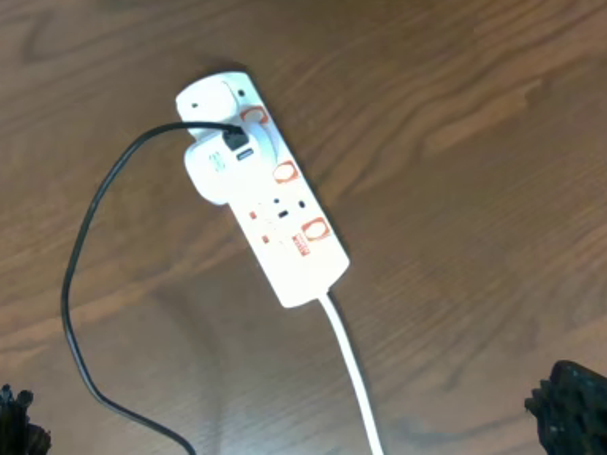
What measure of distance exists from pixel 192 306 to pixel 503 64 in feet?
1.123

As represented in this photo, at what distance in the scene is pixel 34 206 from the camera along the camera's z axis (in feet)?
1.471

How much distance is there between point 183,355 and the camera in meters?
0.430

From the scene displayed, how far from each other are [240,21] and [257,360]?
0.304m

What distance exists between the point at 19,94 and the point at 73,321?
0.218 metres

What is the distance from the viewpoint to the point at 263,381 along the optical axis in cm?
42.7

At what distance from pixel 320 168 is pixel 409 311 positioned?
14.2cm

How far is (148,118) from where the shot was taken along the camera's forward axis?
458 millimetres

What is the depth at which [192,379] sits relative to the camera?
428 mm

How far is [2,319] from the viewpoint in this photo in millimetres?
436

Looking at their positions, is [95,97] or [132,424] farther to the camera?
[95,97]

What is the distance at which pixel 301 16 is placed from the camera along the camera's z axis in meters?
0.470

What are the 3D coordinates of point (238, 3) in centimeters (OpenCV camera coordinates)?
(-6.1, -20.6, 47.2)

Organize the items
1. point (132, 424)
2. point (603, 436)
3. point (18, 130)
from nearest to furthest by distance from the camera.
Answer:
1. point (603, 436)
2. point (132, 424)
3. point (18, 130)

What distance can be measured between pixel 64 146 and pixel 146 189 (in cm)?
8.9

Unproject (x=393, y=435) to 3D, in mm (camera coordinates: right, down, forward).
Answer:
(72, 169, 421)

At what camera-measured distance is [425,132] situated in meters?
0.455

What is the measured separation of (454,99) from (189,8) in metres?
0.254

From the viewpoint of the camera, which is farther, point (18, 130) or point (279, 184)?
point (18, 130)

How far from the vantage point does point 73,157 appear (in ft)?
1.489

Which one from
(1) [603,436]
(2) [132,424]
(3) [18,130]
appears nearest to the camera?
(1) [603,436]

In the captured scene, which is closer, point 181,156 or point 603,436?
point 603,436

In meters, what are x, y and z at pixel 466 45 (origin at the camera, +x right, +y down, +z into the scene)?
(0.143, -0.160, 0.465)
